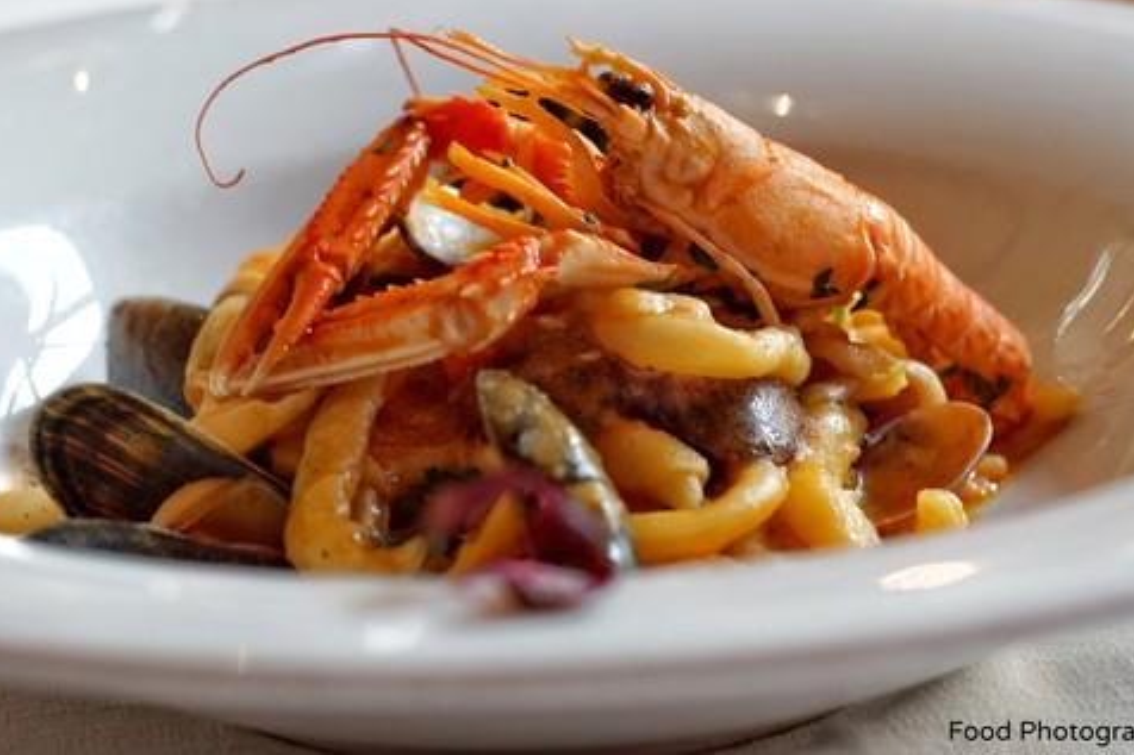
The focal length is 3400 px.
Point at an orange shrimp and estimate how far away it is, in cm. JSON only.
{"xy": [665, 189], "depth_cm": 60.9}
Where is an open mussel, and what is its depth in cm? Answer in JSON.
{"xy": [125, 453], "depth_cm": 56.4}
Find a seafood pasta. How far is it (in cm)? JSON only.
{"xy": [544, 356], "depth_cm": 58.0}
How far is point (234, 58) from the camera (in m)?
0.710
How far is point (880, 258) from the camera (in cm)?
61.5
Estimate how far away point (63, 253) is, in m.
0.662
